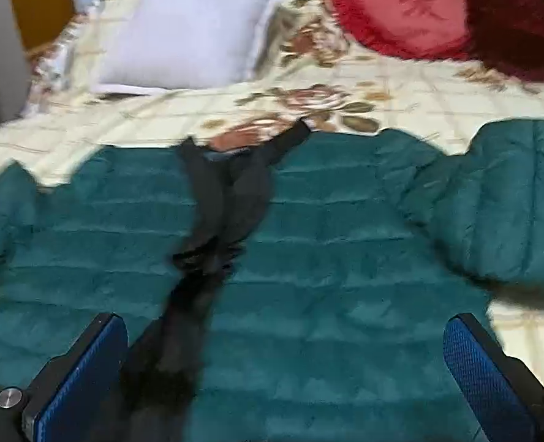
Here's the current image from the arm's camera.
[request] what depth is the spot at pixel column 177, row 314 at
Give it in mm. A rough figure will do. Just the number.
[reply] 266
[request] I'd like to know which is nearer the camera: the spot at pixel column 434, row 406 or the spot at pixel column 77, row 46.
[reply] spot at pixel column 434, row 406
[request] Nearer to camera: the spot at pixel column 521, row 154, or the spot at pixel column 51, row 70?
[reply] spot at pixel column 521, row 154
